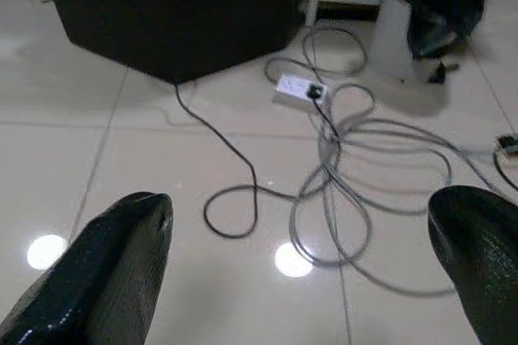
the white power strip seen at [298, 93] width (real) (m):
0.087
measured depth of the white power strip seen at [298, 93] (m):
1.079
longest extent of the white power strip seen at [298, 93] (m):
0.140
